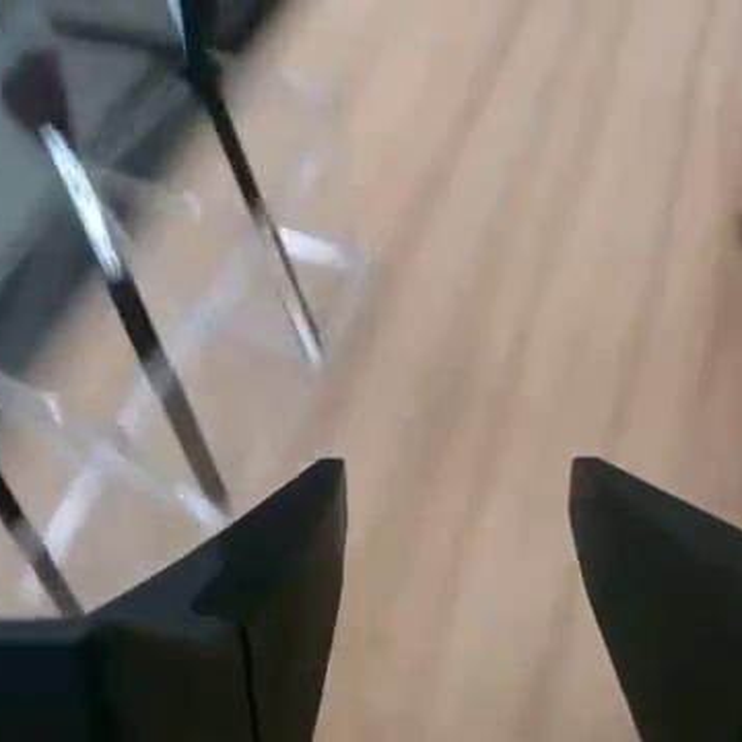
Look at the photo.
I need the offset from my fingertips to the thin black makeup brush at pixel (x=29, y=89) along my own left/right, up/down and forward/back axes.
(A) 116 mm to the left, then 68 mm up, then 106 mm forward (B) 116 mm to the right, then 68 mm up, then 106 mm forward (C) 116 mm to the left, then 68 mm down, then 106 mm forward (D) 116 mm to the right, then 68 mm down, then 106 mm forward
A
